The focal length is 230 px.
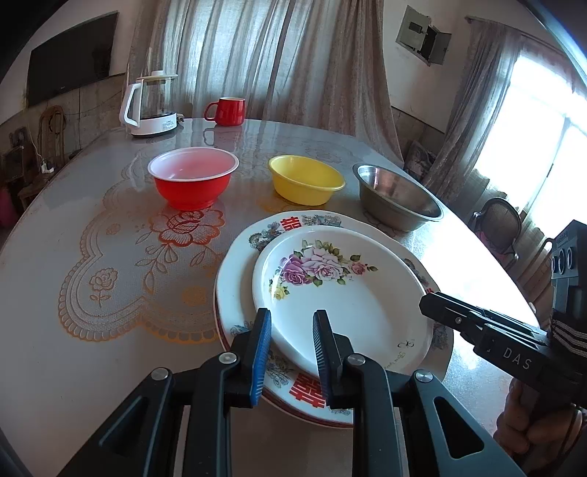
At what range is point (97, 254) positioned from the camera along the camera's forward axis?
17.1 cm

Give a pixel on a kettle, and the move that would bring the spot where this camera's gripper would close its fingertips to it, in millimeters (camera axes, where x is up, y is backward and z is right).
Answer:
[150,106], offset (403, -252, -346)

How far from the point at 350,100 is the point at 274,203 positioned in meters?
1.684

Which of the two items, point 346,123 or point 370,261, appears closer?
point 370,261

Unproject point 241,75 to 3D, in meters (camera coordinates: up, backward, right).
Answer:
(1.357, -1.253, -0.370)

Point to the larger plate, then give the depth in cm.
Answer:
[235, 279], 14.8 cm

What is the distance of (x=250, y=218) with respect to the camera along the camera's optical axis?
265 mm

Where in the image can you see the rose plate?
(345,294)

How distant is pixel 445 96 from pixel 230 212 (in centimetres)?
295.1

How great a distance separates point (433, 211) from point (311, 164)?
0.743 feet

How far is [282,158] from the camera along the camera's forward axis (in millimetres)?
328

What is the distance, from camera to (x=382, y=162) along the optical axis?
0.642 m

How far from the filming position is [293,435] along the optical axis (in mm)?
113

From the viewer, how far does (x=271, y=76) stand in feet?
4.301

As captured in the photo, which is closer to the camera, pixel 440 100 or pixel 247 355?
pixel 247 355

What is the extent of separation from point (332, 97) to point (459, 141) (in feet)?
4.618

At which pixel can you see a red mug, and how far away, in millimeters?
[228, 110], 536 millimeters

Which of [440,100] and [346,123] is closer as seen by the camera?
[346,123]

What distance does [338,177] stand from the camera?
1.070ft

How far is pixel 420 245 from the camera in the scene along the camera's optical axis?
0.319 meters

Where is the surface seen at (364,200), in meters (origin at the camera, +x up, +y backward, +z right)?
(0.087, -0.334, 0.115)

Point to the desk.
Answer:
(55, 235)
